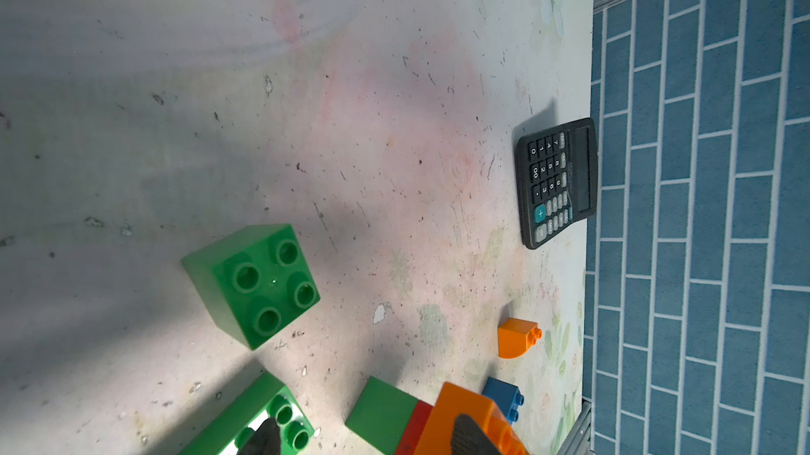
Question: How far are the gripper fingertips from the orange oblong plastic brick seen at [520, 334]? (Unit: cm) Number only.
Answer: 26.1

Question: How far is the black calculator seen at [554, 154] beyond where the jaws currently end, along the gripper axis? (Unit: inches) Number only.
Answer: 11.7

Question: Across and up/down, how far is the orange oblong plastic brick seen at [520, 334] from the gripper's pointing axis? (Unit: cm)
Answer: right 15.4; down 12.2

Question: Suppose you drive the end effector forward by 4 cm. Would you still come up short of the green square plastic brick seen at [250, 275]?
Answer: No

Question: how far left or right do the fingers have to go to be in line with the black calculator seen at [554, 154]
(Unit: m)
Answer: right 0.217

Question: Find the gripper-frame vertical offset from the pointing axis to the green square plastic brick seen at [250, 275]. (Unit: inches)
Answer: up 1.3

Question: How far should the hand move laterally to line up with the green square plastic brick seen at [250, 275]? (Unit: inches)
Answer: left 1.5

